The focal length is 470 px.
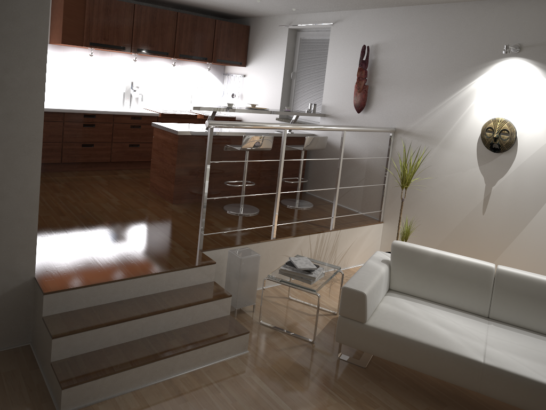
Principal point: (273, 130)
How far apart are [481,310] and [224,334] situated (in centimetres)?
178

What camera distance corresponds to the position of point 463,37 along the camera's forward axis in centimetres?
447

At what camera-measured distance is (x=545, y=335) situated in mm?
3062

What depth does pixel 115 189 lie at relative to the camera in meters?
5.31

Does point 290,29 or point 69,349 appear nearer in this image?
point 69,349

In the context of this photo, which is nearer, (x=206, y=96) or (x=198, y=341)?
(x=198, y=341)

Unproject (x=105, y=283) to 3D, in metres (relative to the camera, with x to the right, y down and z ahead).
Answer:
(-1.09, 0.99, 3.04)

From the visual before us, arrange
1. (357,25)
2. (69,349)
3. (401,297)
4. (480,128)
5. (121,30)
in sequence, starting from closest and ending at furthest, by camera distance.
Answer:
(69,349) → (401,297) → (480,128) → (357,25) → (121,30)

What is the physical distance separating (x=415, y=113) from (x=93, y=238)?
3.30 metres

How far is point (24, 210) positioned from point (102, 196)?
82.6 inches

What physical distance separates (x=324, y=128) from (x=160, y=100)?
3.60 meters

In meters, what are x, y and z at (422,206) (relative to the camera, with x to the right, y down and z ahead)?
(1.53, 0.78, 4.78)

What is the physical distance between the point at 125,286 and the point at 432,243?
3.02m

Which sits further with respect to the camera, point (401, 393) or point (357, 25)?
point (357, 25)

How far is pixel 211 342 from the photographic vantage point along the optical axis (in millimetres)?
3009

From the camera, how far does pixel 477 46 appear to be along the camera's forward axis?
4.35 meters

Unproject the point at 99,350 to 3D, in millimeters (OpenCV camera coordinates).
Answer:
(-1038, 1320, 2801)

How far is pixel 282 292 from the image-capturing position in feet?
13.7

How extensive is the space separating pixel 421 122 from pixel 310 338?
2455mm

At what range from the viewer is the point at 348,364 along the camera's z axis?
318cm

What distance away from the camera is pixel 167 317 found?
3067mm

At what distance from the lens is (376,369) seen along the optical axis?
3.16 meters

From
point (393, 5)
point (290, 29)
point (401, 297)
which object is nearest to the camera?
point (401, 297)
